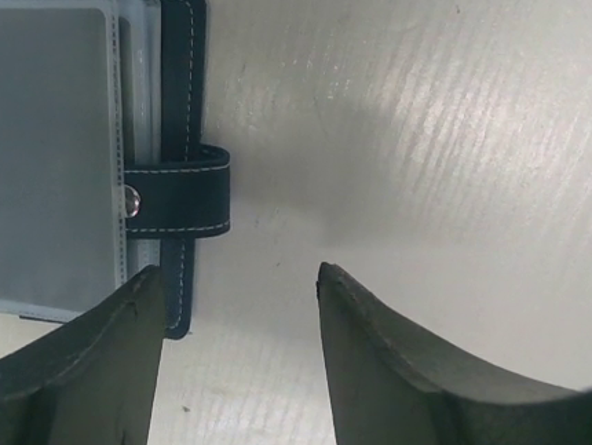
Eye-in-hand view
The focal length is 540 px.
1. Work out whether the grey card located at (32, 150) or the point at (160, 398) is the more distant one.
point at (160, 398)
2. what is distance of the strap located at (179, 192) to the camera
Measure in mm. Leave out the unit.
137
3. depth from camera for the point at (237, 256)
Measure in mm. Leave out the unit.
160
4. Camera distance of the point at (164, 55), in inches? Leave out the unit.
5.4
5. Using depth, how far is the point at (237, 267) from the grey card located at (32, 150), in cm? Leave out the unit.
6.7
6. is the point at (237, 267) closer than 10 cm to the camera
nope
